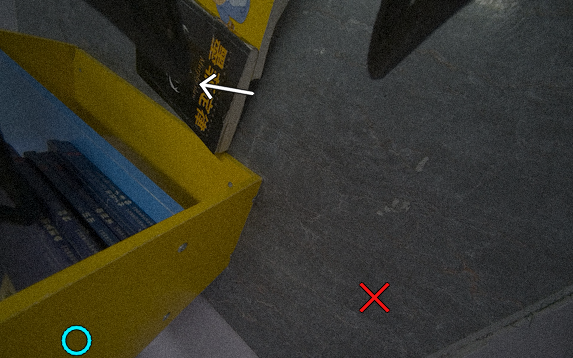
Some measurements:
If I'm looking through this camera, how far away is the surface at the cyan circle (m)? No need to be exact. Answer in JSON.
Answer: {"result_m": 0.15}
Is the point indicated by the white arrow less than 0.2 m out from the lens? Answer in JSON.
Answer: {"result": false}
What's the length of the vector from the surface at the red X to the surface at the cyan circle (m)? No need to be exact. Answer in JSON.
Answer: {"result_m": 0.32}
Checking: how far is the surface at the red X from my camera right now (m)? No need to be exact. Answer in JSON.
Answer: {"result_m": 0.28}
